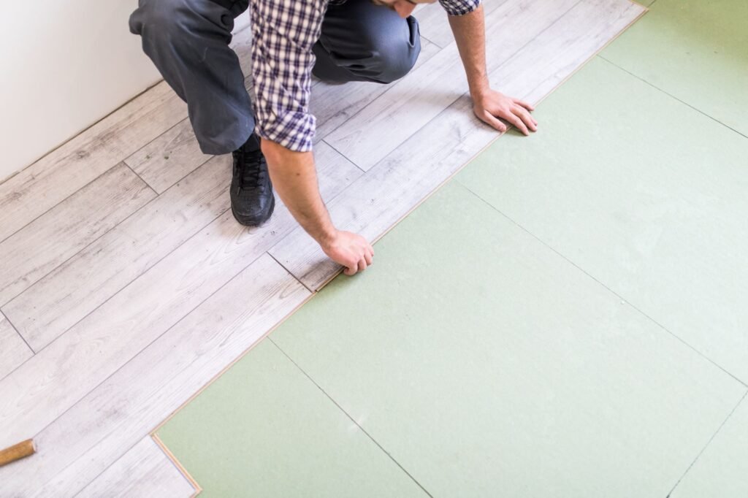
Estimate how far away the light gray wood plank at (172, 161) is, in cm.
151.8
